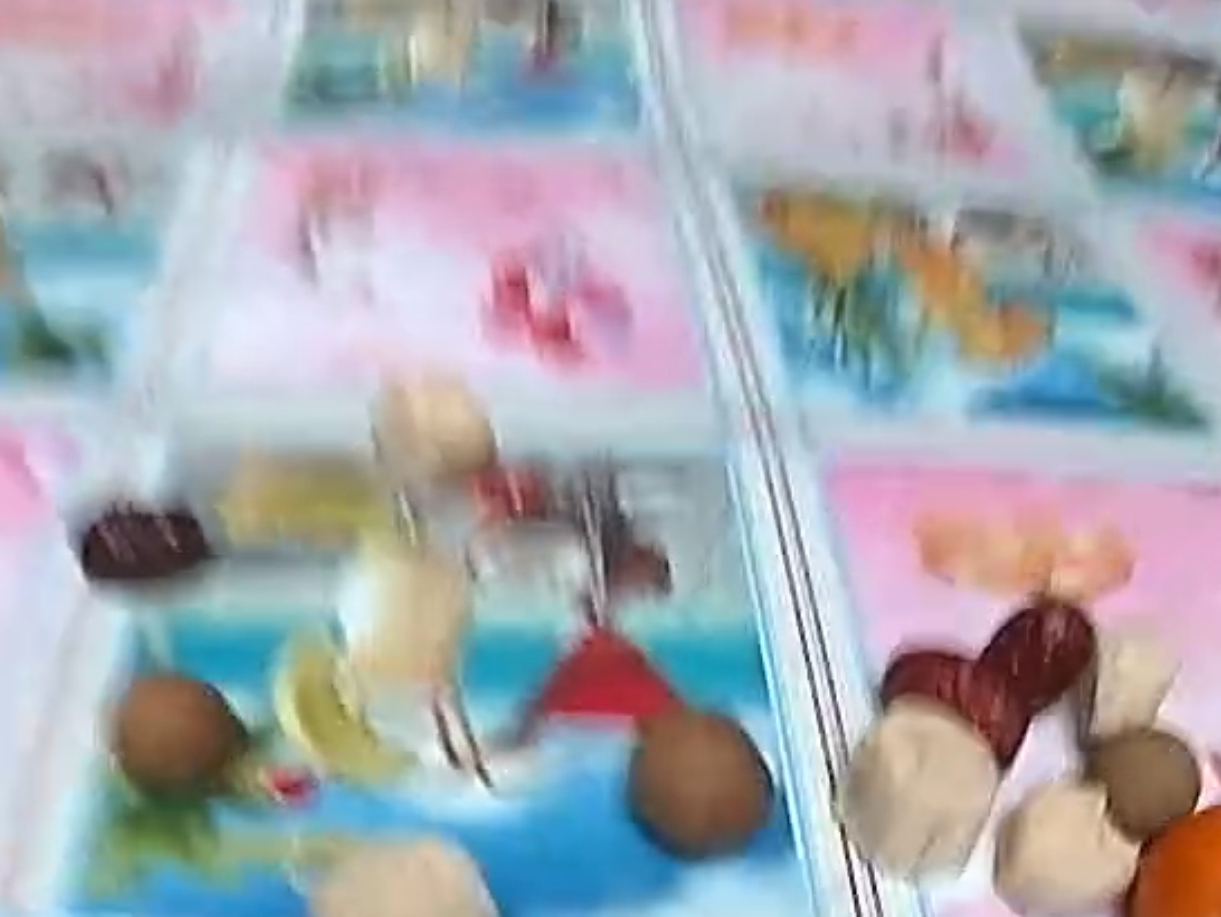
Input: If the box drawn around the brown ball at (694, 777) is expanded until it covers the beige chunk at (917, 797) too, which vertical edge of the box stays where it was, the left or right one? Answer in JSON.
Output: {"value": "left"}
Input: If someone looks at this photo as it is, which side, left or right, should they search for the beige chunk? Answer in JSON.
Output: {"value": "right"}
